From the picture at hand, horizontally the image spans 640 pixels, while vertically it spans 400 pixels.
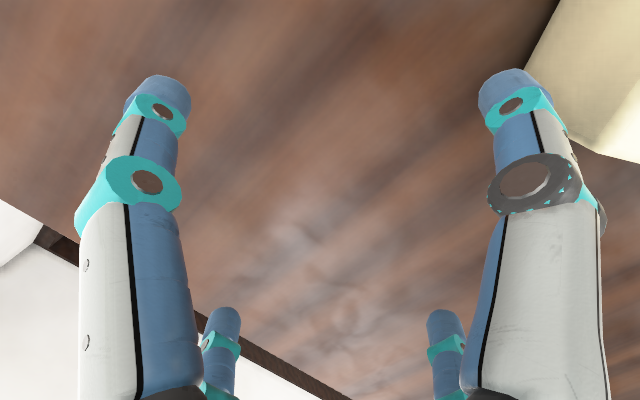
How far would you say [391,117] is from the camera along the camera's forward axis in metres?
0.14

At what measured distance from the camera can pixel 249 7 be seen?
118 millimetres

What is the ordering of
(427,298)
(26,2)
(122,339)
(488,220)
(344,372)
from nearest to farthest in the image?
(122,339)
(26,2)
(488,220)
(427,298)
(344,372)

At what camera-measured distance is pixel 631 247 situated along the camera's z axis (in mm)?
169

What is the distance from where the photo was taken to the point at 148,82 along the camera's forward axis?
8.9cm

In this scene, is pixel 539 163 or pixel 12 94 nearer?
pixel 539 163

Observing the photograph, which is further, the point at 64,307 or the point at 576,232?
the point at 64,307

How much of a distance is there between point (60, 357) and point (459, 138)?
1.42m

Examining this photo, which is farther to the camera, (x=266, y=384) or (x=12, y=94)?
(x=266, y=384)

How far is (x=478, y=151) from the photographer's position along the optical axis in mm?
144

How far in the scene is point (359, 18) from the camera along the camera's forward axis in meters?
0.12

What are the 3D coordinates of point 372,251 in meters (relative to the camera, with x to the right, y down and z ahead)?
(0.029, 0.029, 0.176)

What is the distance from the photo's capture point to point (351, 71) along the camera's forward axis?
12.8cm

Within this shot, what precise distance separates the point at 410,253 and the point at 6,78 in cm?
20.6

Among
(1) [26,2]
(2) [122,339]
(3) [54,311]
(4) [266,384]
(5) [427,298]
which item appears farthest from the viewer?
(4) [266,384]

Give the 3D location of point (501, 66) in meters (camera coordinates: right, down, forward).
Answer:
(0.072, -0.053, 0.126)

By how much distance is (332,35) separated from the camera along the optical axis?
12.2 centimetres

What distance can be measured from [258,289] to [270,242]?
0.04 m

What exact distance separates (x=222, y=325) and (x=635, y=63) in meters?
0.16

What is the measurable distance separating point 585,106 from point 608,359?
22.5 cm

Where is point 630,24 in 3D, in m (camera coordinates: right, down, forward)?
(0.082, -0.047, 0.084)

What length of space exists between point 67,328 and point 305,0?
144.1 cm

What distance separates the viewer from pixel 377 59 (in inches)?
4.95
